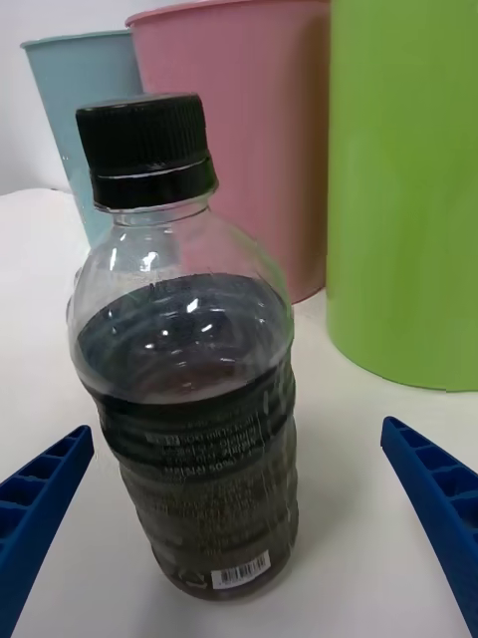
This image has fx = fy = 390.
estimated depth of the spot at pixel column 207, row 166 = 9.7 centimetres
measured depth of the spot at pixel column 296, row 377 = 27.9 centimetres
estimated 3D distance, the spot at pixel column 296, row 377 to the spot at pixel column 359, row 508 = 10.2 centimetres
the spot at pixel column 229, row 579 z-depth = 14.9 centimetres
